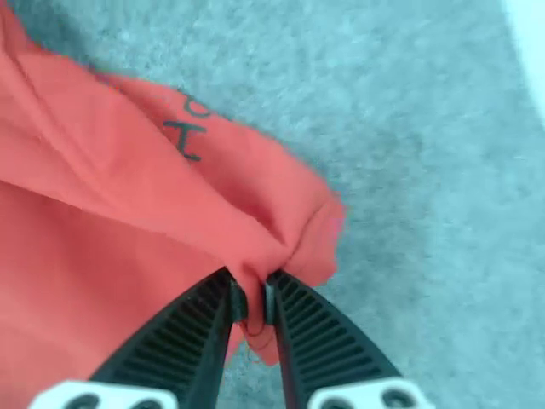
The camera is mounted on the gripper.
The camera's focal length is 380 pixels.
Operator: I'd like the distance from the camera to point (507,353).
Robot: About 11.5 inches.
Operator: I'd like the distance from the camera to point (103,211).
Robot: About 6.0 inches.
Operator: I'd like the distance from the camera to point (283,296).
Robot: About 4.6 inches.
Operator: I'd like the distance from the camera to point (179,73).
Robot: About 7.0 inches.
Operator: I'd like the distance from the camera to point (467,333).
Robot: About 10.8 inches.
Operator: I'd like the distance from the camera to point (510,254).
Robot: About 10.9 inches.
